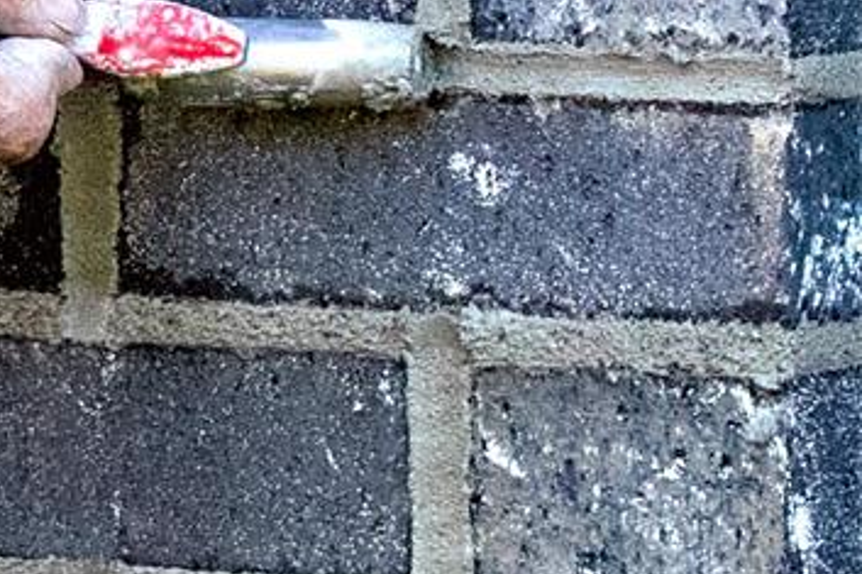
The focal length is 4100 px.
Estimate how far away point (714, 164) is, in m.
1.213
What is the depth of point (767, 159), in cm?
120.8
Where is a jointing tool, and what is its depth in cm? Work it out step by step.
Location: (252, 57)
Edge pixels: (76, 40), (426, 76)
Apparent size = sqrt((426 - 76)^2 + (76 - 40)^2) = 352 px
True size ≈ 10.4 cm
Distance = focal length * true size / apparent size = 4100 * 10.4 / 352 = 121.1 cm
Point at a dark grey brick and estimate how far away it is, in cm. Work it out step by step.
Location: (474, 211)
Edge pixels: (130, 203), (833, 218)
Apparent size = sqrt((833 - 130)^2 + (218 - 203)^2) = 703 px
True size ≈ 21.1 cm
Distance = focal length * true size / apparent size = 4100 * 21.1 / 703 = 123.1 cm
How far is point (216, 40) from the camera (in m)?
1.205
